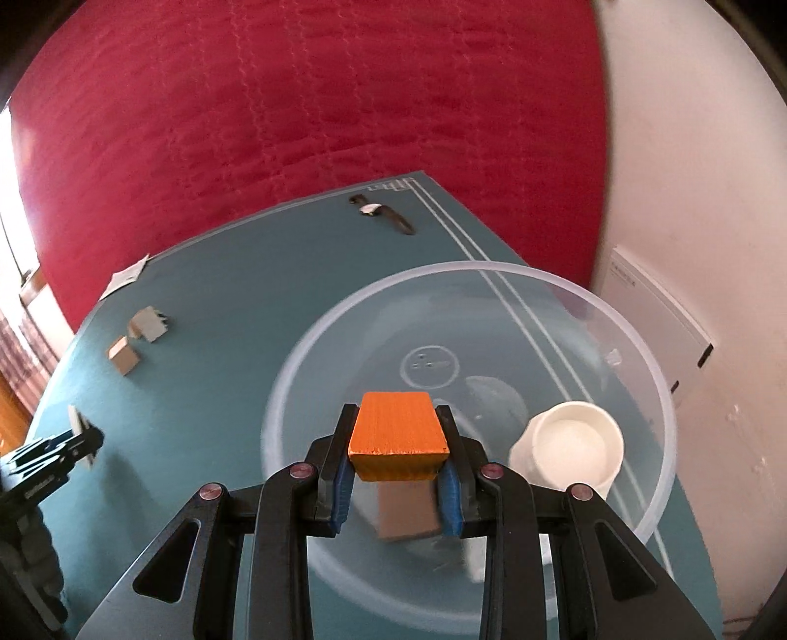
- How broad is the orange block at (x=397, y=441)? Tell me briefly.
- 0.029 meters, roughly.
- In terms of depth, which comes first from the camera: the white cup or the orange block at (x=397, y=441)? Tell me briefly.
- The orange block is nearer the lens.
